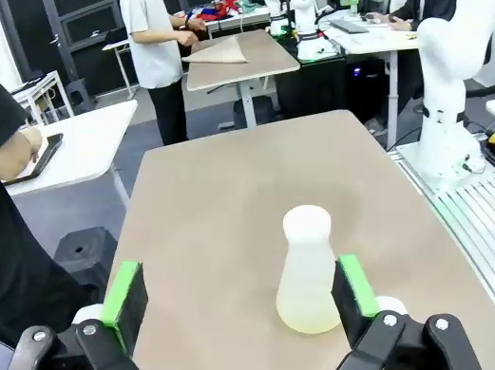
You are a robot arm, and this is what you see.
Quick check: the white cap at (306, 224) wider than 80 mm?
no

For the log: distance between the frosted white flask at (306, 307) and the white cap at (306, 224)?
122 mm

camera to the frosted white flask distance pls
400 mm

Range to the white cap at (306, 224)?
357 mm

